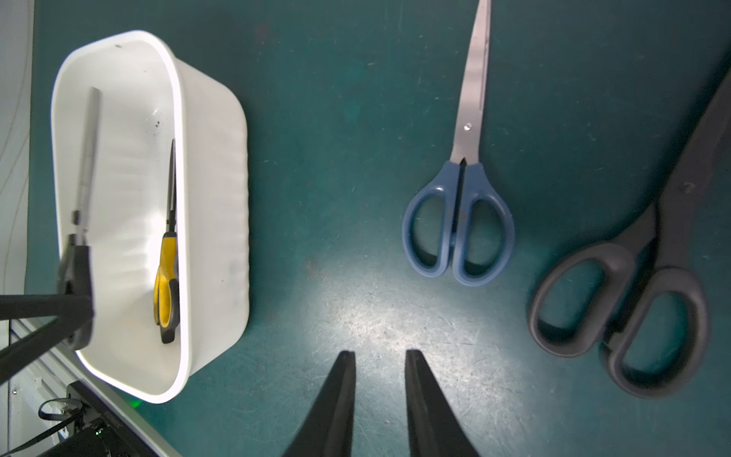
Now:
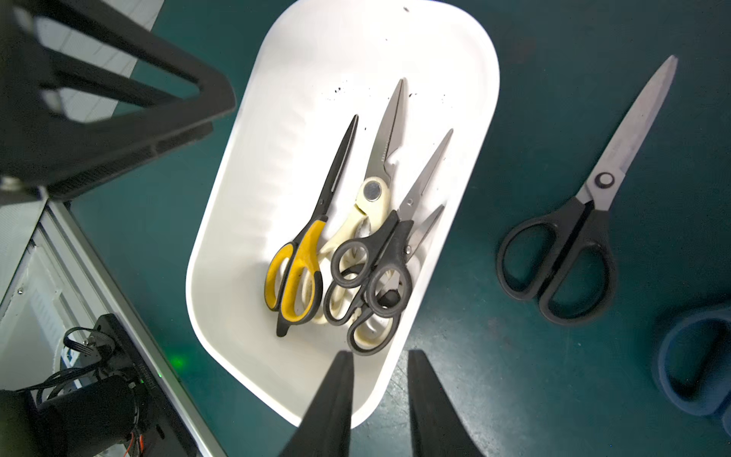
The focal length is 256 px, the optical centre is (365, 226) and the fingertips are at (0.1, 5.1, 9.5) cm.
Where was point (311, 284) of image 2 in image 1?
[169, 291]
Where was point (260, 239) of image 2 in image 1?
[142, 271]
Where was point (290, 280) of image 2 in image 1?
[162, 294]
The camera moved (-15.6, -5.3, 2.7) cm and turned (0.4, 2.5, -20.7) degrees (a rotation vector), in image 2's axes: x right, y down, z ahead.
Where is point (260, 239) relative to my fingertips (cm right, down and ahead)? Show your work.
Same point in image 1: (142, 271)
Lens distortion: small
Corrected for the turn = (142, 271) rotated by (-0.4, -2.5, 20.7) degrees = (120, 187)
Shift in x = 120 - 260 = -140 px
Pixels from centre = 120 - 365 = -245 px
Depth = (focal length * move right - pixels from centre * move ahead) / shift = (256 * (-15.6) - (-245) * 2.7) / (-140) = (-3993.6 - (-661.5)) / (-140) = -3332.1 / (-140) = 23.8 cm
Right of the camera = (x - centre x) * depth / focal length = (260 - 365) * 23.8 / 256 = -9.8 cm
Down from the camera = (y - centre y) * depth / focal length = (239 - 226) * 23.8 / 256 = 1.2 cm
From the fingertips = (right, down, depth) - fingertips = (-9.8, 1.2, 23.8) - (0.1, 5.1, 9.5) = (-9.9, -3.9, 14.3) cm
Between the fingers? no
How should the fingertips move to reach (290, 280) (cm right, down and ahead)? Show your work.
Same point in image 1: (162, 294)
Lens distortion: small
Corrected for the turn = (162, 294) rotated by (-0.4, -2.5, 20.7) degrees = (131, 217)
Shift in x = 131 - 290 = -159 px
Pixels from centre = 131 - 365 = -234 px
Depth = (focal length * move right - pixels from centre * move ahead) / shift = (256 * (-15.6) - (-234) * 2.7) / (-159) = (-3993.6 - (-631.8)) / (-159) = -3361.8 / (-159) = 21.1 cm
Right of the camera: about -6.2 cm
Down from the camera: about 4.1 cm
From the fingertips = (right, down, depth) - fingertips = (-6.2, 4.1, 21.1) - (0.1, 5.1, 9.5) = (-6.3, -1.0, 11.6) cm
Between the fingers? no
